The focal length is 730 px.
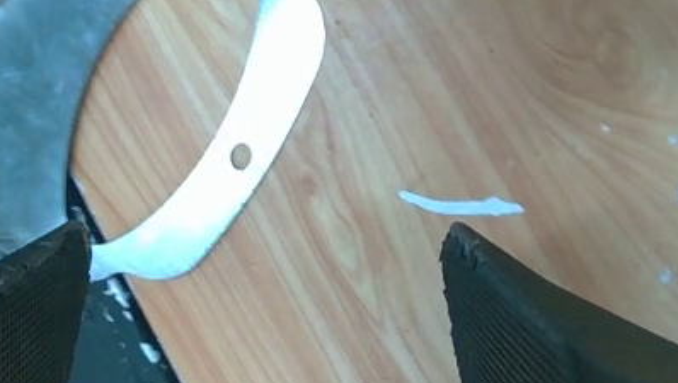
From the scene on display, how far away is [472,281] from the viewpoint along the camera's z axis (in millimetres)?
126

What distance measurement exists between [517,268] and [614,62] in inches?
3.76

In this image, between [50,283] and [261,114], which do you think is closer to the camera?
[50,283]

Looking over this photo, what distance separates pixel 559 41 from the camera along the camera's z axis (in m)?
0.195

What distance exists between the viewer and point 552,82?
0.197 metres

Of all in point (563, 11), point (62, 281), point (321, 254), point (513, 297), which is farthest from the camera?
point (321, 254)

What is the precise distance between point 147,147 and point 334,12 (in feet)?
0.252

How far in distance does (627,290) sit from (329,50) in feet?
0.342

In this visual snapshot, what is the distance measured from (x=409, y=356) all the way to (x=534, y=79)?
0.087 m

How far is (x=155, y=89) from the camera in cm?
23.5

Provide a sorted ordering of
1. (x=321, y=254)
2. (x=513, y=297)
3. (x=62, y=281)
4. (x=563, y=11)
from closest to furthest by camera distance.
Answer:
(x=513, y=297), (x=62, y=281), (x=563, y=11), (x=321, y=254)

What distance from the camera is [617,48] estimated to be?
0.626ft

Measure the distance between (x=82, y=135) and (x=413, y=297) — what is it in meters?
0.124

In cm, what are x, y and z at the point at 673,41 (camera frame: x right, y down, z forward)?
(8.4, -3.8, 18.7)

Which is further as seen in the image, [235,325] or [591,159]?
[235,325]

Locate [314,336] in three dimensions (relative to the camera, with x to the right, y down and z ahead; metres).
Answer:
(-0.008, 0.044, 0.227)

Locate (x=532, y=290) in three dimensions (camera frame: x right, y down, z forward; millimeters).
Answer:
(28, 14, 109)

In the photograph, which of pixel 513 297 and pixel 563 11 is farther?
pixel 563 11

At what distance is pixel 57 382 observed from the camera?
0.127m

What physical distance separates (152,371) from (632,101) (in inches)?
6.74

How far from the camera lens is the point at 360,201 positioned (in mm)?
217

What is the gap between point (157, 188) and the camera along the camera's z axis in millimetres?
239

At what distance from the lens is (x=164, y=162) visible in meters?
0.237
